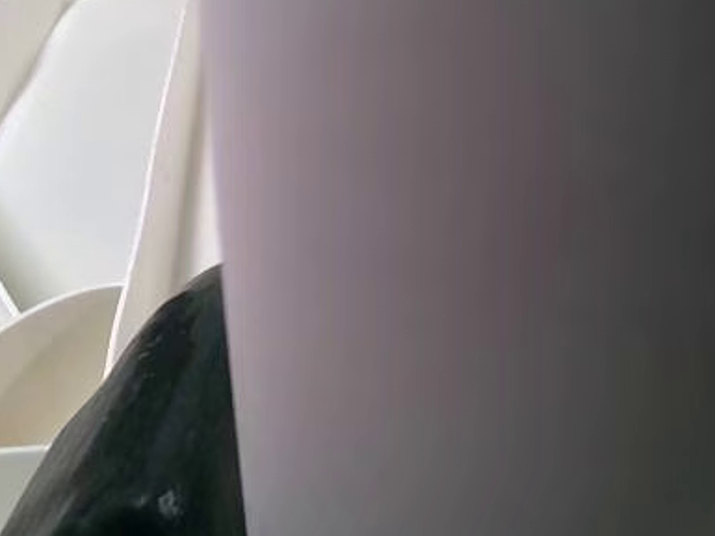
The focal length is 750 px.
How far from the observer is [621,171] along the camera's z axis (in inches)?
1.89

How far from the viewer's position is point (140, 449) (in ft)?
0.206

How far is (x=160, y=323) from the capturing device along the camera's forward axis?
0.235 feet

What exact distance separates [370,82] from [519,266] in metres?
0.017

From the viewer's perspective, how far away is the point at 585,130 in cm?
4.7

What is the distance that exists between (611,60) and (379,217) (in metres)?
0.019

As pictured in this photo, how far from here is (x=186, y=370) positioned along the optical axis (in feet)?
0.220

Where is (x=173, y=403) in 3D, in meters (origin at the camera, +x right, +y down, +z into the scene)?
(-0.016, 0.011, 0.065)

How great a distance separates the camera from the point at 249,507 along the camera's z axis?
0.069 metres

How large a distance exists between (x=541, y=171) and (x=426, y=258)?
11 millimetres

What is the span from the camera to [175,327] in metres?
0.070

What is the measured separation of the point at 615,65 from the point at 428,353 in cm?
2.6

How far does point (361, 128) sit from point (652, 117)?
0.062 ft

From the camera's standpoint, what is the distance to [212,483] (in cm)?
6.5

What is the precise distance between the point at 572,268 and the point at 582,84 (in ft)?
0.044

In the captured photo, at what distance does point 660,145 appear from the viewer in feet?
0.154

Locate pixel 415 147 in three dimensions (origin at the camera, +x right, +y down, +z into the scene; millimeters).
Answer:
(4, -8, 49)

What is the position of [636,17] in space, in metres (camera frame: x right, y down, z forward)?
(0.017, -0.015, 0.043)
